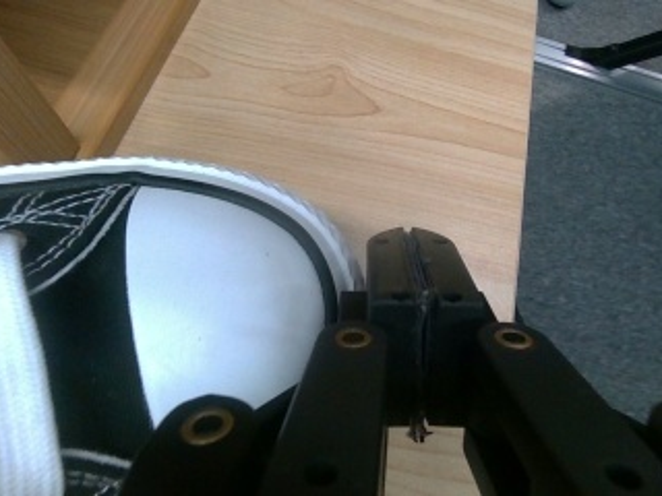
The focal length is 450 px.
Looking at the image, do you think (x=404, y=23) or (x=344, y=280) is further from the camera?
(x=404, y=23)

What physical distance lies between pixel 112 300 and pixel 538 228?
88.7cm

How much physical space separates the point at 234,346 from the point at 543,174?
0.945 meters

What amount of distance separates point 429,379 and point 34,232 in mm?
97

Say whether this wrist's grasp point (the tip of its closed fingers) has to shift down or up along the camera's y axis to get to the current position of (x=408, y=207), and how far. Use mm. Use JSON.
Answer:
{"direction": "up", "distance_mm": 21}

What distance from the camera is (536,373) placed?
0.062 m

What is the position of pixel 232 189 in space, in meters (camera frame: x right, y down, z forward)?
(-0.027, -0.017, 0.128)

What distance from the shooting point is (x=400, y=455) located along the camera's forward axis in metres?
0.130

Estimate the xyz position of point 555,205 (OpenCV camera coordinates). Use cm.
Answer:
(45.8, -8.7, 88.6)

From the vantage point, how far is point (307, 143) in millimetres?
169

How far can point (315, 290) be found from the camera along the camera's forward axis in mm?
119

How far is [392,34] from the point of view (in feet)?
0.633

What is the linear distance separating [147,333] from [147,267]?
17 mm

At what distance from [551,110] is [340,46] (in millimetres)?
959

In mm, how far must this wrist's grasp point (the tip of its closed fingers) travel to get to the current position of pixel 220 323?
45

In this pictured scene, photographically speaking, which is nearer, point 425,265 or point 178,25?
point 425,265

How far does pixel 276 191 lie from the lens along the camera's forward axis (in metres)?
0.129

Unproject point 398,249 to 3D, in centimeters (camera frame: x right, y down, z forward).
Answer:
(1.6, 0.0, 10.3)

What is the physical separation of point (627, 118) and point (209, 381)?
118.4 cm

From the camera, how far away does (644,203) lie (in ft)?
2.977

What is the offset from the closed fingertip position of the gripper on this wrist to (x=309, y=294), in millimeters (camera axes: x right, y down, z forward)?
(-22, 6, 7)

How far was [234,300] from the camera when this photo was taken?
116 millimetres

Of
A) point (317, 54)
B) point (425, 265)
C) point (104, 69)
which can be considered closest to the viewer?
point (425, 265)

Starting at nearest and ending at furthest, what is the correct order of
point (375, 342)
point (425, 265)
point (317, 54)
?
point (375, 342)
point (425, 265)
point (317, 54)

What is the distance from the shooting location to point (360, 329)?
7.5 cm

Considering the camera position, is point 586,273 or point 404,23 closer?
point 404,23

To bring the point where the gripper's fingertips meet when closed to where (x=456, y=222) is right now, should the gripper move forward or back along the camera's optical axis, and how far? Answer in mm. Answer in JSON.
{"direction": "forward", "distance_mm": 49}
